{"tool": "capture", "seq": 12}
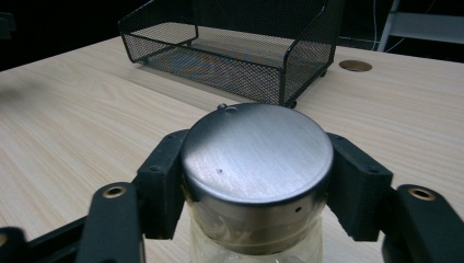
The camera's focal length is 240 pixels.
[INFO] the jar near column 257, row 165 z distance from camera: 7.0 cm
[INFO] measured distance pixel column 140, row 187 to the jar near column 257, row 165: 3.4 cm
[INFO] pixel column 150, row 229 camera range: 7.0 cm
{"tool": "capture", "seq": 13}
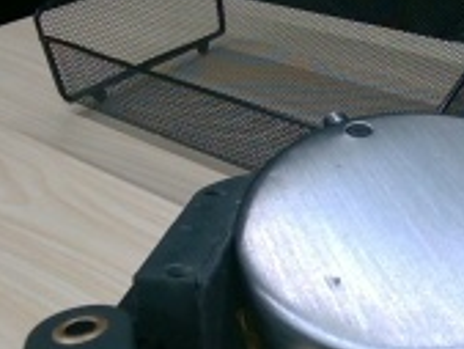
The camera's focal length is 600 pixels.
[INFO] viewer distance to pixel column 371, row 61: 48.2 cm
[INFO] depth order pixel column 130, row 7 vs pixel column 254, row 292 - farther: pixel column 130, row 7
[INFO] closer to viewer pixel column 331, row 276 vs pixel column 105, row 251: pixel column 331, row 276
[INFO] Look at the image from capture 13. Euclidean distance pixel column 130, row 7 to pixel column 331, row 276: 45.2 cm
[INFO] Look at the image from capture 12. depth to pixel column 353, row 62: 39.6 cm
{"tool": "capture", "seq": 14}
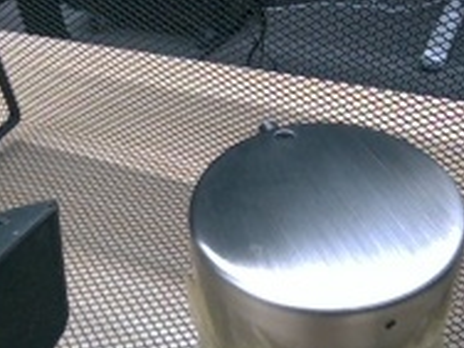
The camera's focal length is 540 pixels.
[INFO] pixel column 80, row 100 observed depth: 34.9 cm
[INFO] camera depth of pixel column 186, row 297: 22.7 cm
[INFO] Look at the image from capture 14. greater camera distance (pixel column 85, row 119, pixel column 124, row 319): pixel column 85, row 119
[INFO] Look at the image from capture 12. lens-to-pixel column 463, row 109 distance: 27.1 cm
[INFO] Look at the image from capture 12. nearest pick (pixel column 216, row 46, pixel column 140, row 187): pixel column 140, row 187
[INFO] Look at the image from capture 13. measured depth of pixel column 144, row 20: 49.7 cm
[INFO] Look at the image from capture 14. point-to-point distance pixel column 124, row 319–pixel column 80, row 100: 17.6 cm
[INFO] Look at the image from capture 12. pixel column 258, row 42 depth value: 45.0 cm
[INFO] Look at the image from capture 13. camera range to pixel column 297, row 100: 45.8 cm
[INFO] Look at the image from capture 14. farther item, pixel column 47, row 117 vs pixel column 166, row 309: pixel column 47, row 117
